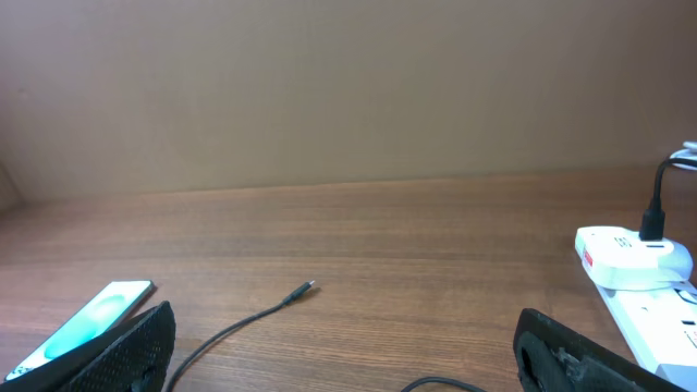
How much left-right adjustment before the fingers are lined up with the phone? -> left: 27.8cm
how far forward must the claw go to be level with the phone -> approximately 25.1cm
